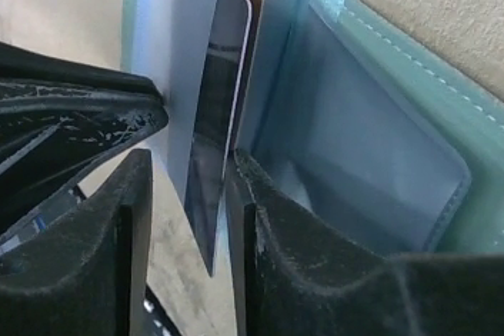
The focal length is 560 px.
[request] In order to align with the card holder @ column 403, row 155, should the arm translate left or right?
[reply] right
